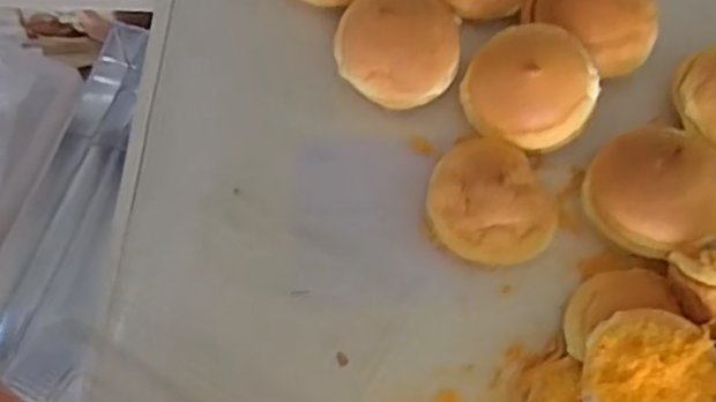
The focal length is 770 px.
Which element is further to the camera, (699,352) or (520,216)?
(520,216)

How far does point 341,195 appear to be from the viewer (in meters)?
0.52

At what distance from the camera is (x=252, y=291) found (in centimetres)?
48.5

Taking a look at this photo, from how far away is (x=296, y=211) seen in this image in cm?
50.9

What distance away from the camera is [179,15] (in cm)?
54.2

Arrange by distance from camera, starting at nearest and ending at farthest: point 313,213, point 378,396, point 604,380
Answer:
point 604,380, point 378,396, point 313,213

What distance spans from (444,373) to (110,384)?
198 mm

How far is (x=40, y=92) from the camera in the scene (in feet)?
4.46

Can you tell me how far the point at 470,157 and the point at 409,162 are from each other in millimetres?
50

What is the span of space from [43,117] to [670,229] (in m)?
1.18

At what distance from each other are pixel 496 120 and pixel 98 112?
4.347ft

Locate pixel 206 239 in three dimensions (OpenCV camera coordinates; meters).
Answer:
(-0.098, 0.025, 0.498)

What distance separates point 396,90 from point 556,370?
203 millimetres

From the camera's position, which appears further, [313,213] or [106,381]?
[313,213]

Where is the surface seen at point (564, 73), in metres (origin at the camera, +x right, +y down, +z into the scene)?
(0.128, -0.079, 0.478)

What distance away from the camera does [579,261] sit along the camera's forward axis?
0.49 m

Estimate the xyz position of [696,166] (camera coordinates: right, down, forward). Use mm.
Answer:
(201, -20, 455)

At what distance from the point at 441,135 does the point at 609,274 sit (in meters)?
0.14

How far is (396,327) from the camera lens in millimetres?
478

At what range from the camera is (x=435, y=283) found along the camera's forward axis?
1.610 ft

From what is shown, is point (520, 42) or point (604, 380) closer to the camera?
point (604, 380)

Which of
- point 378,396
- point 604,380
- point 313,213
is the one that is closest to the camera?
point 604,380

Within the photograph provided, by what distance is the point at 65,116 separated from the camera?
137.5 cm
